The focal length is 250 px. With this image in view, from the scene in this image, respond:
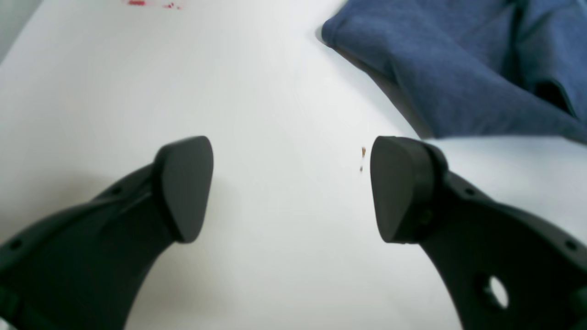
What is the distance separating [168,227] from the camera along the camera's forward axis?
0.265 feet

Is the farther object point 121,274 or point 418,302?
point 418,302

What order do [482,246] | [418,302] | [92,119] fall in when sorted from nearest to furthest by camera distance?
[482,246] → [418,302] → [92,119]

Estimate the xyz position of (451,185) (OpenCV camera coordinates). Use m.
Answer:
(0.043, 0.005, 0.071)

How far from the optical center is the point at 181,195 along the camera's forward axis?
0.08 metres

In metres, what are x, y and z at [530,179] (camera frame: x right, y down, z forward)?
(0.189, 0.010, 0.201)

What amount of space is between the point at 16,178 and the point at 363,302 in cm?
31.3

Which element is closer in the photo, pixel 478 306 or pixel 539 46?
pixel 478 306

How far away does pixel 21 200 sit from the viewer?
0.21 m

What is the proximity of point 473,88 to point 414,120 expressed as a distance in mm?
49

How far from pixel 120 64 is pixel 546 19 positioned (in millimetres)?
427

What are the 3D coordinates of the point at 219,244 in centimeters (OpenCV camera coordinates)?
(-6.1, 6.0, 19.3)

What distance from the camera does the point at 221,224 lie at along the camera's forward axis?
199 millimetres

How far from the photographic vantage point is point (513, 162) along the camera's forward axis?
20.7cm

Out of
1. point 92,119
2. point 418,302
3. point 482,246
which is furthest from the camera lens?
point 92,119

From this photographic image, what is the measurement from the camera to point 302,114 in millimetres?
234

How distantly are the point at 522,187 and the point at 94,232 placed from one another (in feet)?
0.88

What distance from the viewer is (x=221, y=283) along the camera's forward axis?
182 mm

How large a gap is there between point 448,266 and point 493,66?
0.828 ft

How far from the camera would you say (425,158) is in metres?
0.07

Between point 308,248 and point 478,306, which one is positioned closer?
point 478,306

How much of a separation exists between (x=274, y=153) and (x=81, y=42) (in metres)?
0.27

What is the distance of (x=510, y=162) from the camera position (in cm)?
20.7
